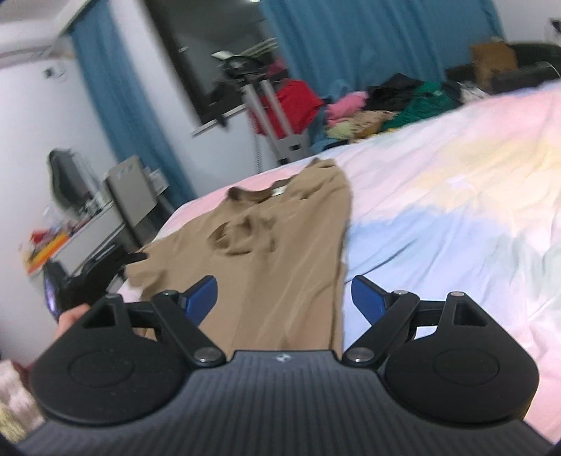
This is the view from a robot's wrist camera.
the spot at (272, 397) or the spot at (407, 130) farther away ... The spot at (407, 130).
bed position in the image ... (455, 196)
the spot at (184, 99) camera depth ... 167.7 centimetres.
